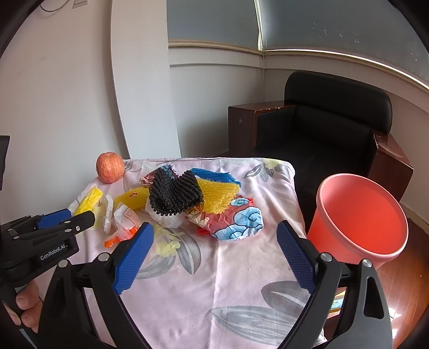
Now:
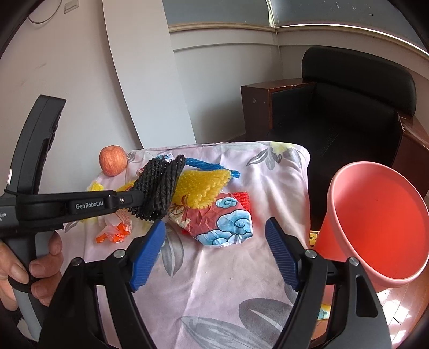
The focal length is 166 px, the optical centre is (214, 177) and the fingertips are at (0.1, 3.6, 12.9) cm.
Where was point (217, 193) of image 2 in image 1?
[231, 198]
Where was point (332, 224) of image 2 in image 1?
[325, 221]
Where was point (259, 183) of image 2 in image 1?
[258, 192]
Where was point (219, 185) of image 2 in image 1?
[232, 194]
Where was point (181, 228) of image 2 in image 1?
[198, 227]
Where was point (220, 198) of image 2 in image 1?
[233, 199]
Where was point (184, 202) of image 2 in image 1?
[199, 207]
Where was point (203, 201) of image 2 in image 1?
[219, 207]
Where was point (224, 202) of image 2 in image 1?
[237, 201]
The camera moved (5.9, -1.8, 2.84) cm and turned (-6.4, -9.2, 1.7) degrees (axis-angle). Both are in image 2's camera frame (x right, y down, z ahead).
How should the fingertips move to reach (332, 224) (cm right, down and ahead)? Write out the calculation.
Match in image 1: (325, 221)
Lens distortion: too large to triangulate
Depth ~ 15.0 cm
Right of the camera ~ 13.6 cm
Down from the camera ~ 5.4 cm
From the fingertips = (right, down, depth) - fingertips = (13.6, 5.4, 15.0) - (0.1, 3.6, 12.9) = (13.5, 1.8, 2.1) cm
Would closing now pinch that exact spot? no
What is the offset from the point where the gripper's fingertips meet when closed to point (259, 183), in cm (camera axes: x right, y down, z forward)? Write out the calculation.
Match in image 1: (258, 192)
Lens distortion: small
Without the rotation = (258, 192) rotated by (6.4, 9.2, -1.7) degrees = (288, 172)
Disparity in x = 288 - 259 = 29 px
Pixels from centre = 288 - 214 = 74 px
Depth = (focal length * move right - pixels from centre * move ahead) / disparity = (166 * 5.9 - 74 * 2.84) / 29 = (979.4 - 210.16) / 29 = 769.24 / 29 = 26.5 cm
Right of the camera = (x - centre x) * depth / focal length = (259 - 214) * 26.5 / 166 = 7.2 cm
Down from the camera = (y - centre y) * depth / focal length = (183 - 177) * 26.5 / 166 = 1.0 cm
From the fingertips = (right, down, depth) - fingertips = (7.2, 1.0, 26.5) - (0.1, 3.6, 12.9) = (7.1, -2.6, 13.6) cm
Would closing now pinch that exact spot? no
